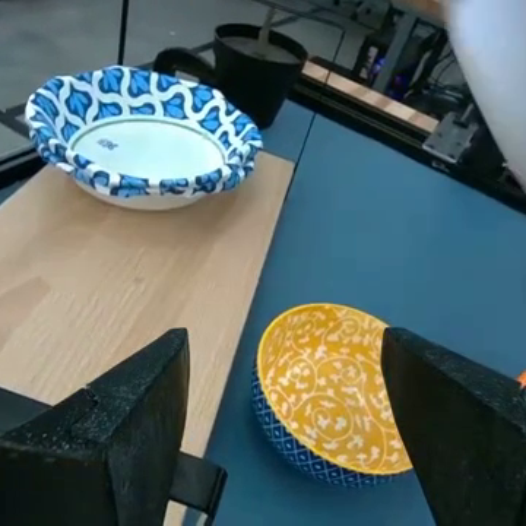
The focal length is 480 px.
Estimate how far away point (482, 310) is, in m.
0.485
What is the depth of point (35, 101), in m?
0.358
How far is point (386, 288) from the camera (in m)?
0.471
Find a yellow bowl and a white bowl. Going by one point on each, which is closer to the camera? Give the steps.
Yellow bowl: pixel (322, 408), depth ≈ 32.7 cm
White bowl: pixel (140, 130), depth ≈ 42.7 cm
Compare the depths: 32.7 < 42.7
Closer to the camera: yellow bowl
